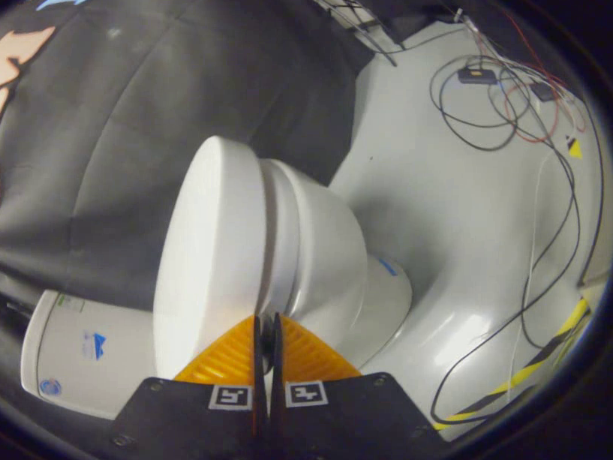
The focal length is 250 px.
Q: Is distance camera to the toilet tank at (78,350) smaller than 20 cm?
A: no
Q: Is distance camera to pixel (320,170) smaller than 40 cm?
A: no
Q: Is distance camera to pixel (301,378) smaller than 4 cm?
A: no
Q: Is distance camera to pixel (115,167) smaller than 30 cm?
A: no
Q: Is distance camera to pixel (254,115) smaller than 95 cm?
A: yes
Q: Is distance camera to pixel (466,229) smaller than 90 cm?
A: yes
